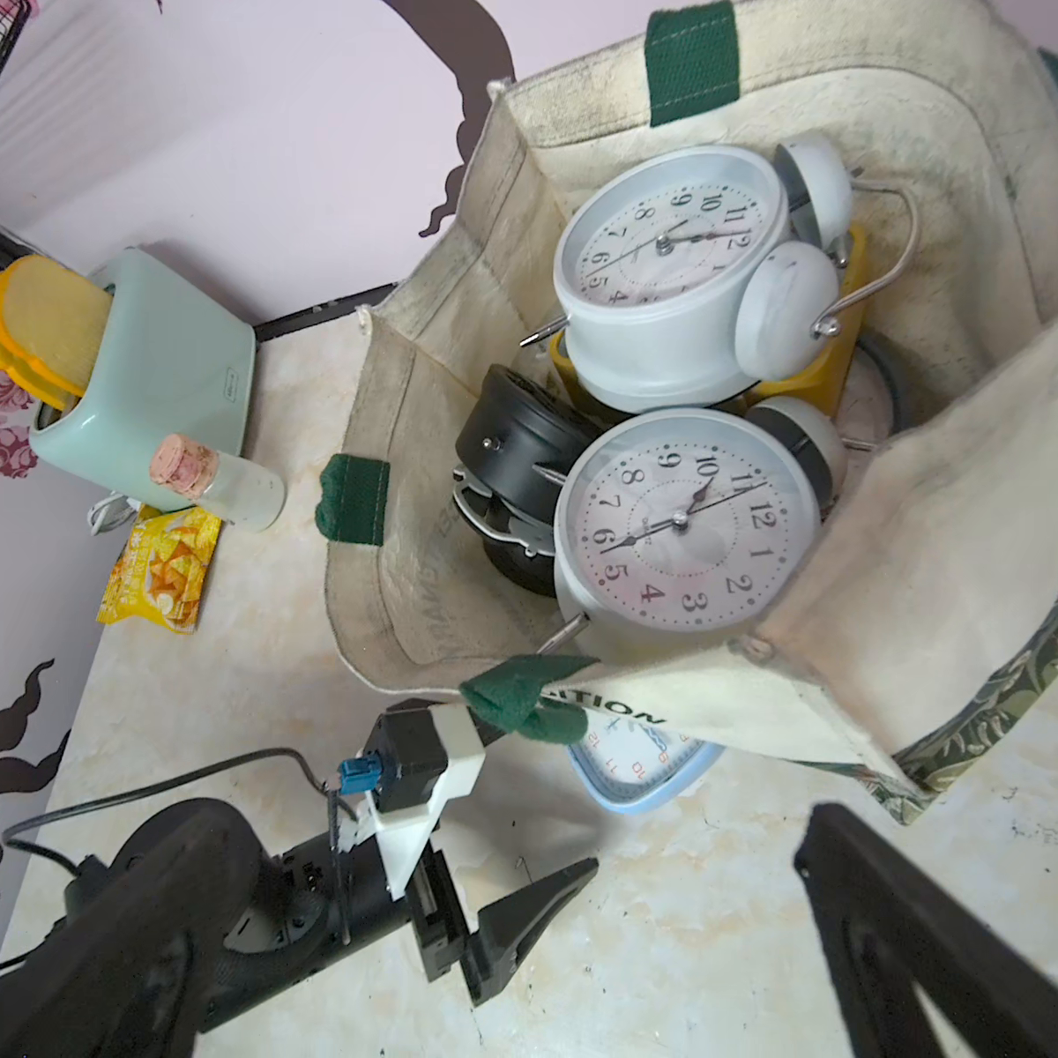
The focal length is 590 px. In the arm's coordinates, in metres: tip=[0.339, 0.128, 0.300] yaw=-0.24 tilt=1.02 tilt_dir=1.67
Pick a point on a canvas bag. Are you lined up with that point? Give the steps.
Canvas bag: at (974, 514)
Spot straight below the gripper: (775, 842)
Error right in the picture ~ 0.094 m
Error up in the picture ~ 0.080 m
Picture right, in the arm's axes = (cos(yaw), sin(yaw)) = (cos(-0.24), sin(-0.24)) = (0.971, -0.238)
Picture up, in the arm's axes = (-sin(yaw), cos(yaw)) = (0.238, 0.971)
Move = error right * picture right + error up * picture up = 0.094 * (0.971, -0.238) + 0.080 * (0.238, 0.971) = (0.110, 0.055) m
Target = tip + move = (0.339, 0.128) + (0.110, 0.055) = (0.449, 0.183) m
Distance to move = sqrt(0.110**2 + 0.055**2) = 0.123 m
Lined up (within 0.02 m)? 0.123 >= 0.02, so no
